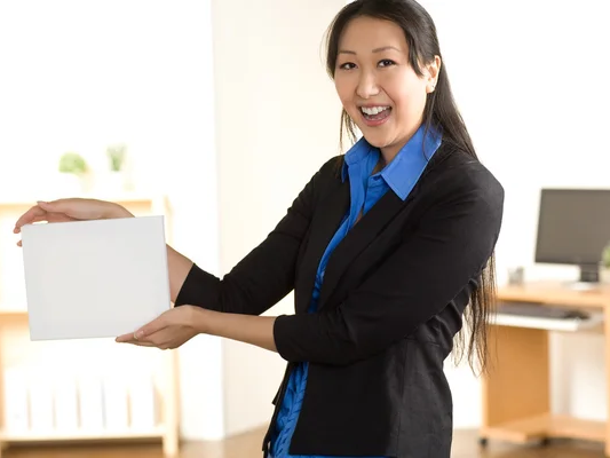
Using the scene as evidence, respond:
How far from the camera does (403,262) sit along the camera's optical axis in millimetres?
1684

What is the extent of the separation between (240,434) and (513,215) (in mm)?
1740

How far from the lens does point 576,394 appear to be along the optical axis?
5.26 meters

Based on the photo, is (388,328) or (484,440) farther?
(484,440)

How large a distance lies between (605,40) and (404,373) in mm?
3735

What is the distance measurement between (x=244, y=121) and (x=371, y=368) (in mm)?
3678

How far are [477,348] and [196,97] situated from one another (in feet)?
11.2

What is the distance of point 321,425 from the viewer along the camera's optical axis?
170 centimetres

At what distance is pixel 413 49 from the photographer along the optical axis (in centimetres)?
174

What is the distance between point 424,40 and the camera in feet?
5.73

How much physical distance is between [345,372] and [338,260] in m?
0.18

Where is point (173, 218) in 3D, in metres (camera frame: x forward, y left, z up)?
(5.18, 0.64, 0.05)

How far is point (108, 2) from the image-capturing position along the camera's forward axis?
16.9ft

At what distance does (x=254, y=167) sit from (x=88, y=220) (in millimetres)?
3444

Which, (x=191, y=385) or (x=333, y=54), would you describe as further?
(x=191, y=385)

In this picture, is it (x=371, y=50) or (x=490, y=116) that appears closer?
(x=371, y=50)

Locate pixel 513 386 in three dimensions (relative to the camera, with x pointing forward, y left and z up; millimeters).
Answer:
(5116, -994, -751)

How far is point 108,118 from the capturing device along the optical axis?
5217mm

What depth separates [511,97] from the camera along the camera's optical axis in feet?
17.3

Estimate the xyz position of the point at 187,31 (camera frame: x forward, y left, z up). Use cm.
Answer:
(509, 56, 94)

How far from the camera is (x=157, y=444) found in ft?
17.0
